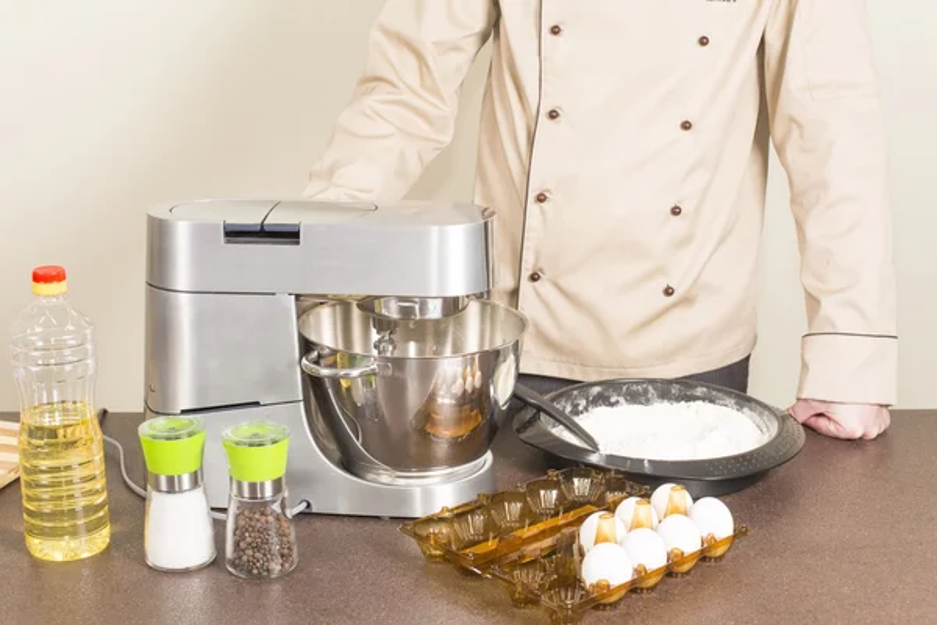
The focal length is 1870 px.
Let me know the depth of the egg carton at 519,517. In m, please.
1.91
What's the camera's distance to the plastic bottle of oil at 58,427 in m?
1.91
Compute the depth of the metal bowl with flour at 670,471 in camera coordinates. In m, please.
1.98
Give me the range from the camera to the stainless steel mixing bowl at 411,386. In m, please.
1.90
